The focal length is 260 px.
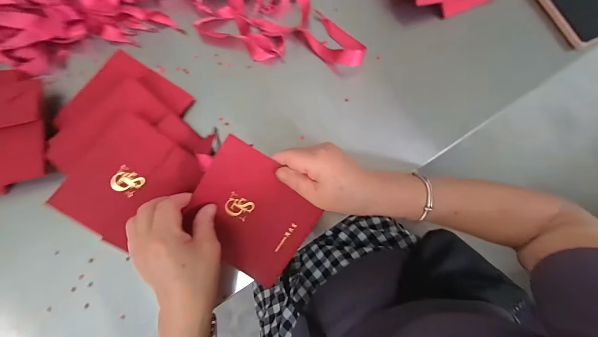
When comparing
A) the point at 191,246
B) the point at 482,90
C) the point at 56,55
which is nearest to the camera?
the point at 191,246

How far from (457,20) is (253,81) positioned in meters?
0.352

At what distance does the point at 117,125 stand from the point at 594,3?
700mm

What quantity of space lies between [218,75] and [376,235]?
0.365m

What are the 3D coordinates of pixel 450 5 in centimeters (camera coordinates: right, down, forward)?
(25.3, -27.3, 44.3)

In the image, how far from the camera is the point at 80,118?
323mm

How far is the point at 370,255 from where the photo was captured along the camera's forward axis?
42.4 cm

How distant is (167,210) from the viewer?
0.860 feet

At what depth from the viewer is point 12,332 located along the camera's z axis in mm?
712

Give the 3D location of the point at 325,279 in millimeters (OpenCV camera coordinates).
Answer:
(43, 179, 426)

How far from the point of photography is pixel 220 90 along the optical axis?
382 millimetres

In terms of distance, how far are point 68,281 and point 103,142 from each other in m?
0.854

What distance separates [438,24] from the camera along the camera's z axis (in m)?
0.458

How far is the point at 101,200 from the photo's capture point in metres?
0.316

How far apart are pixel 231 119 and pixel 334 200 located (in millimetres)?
198

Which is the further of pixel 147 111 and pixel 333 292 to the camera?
pixel 333 292

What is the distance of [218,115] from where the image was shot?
14.77 inches

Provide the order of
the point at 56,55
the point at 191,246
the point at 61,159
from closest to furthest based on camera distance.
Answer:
the point at 191,246 < the point at 61,159 < the point at 56,55

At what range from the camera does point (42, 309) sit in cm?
78.2

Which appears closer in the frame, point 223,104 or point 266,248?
point 266,248

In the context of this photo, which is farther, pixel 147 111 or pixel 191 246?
pixel 147 111

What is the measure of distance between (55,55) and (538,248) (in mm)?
660

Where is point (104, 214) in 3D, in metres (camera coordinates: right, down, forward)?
(-0.235, 0.055, 0.319)
